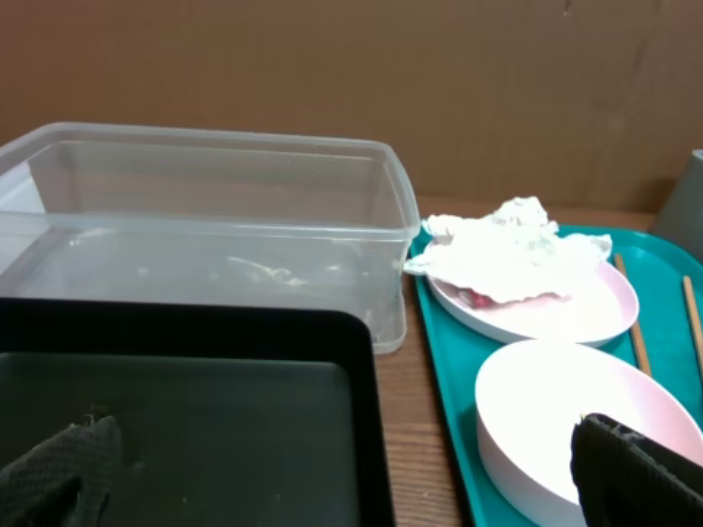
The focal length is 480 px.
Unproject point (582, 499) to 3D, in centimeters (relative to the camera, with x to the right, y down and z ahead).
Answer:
(4.5, 4.7, 9.3)

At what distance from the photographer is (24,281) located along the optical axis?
0.318m

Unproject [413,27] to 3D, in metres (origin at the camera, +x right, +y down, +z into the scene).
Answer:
(0.068, -0.259, 0.521)

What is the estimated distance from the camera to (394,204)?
0.371 metres

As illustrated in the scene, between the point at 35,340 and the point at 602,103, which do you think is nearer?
the point at 35,340

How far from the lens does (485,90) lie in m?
0.556

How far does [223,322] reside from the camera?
0.323 meters

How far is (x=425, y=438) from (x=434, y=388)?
0.146 ft

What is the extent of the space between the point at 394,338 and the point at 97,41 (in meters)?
0.473

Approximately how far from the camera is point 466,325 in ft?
1.261

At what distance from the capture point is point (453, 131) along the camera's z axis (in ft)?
1.910

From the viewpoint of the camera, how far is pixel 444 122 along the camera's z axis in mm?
577

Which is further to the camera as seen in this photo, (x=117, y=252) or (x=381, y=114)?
(x=381, y=114)

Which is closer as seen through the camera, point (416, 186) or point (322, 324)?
point (322, 324)

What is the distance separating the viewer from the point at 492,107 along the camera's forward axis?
22.32 inches

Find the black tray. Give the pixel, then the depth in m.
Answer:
[142, 410], 0.295 m

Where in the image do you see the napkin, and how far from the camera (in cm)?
(508,240), 42.6 cm

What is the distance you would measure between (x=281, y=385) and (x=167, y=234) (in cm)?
12.4

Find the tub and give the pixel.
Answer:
(172,220)

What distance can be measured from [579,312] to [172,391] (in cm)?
33.6
